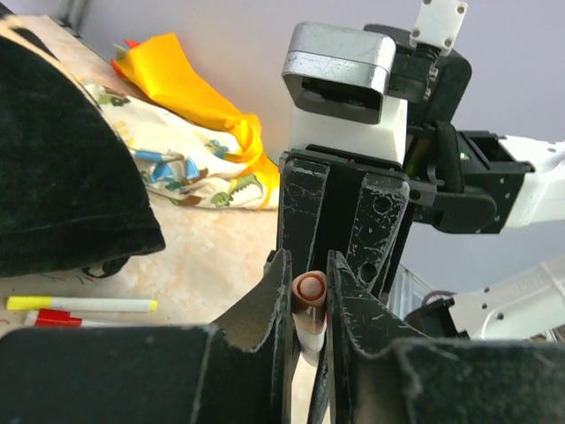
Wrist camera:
<question>So how far away from us is point column 445, row 119 in this picture?
(A) 6.9 in
(B) 9.8 in</question>
<answer>B</answer>
<question>Depth estimate for point column 517, row 155, please.
(A) 107.3 in
(B) 10.6 in
(C) 49.6 in
(D) 22.9 in</question>
<answer>B</answer>
<question>Under 50 in from the camera, point column 547, row 131?
(A) No
(B) Yes</question>
<answer>B</answer>
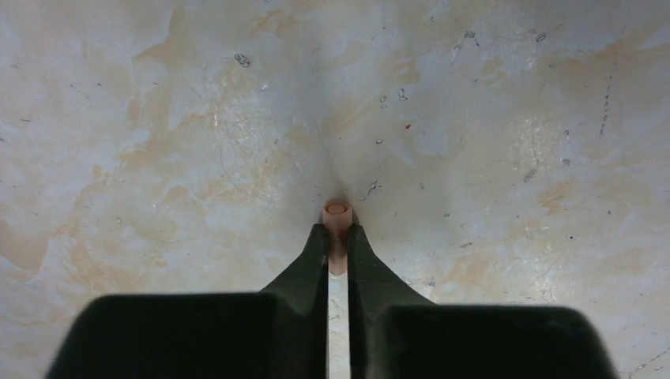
<question>So how far away from us is point column 31, row 209 in this picture?
(A) 6.5 in
(B) 14.1 in</question>
<answer>A</answer>
<question>Depth estimate for point column 307, row 48, please.
(A) 0.8 in
(B) 1.4 in
(C) 2.5 in
(D) 4.6 in</question>
<answer>D</answer>
<question>Under 0.57 in from the camera, point column 465, row 350?
(A) No
(B) Yes</question>
<answer>A</answer>
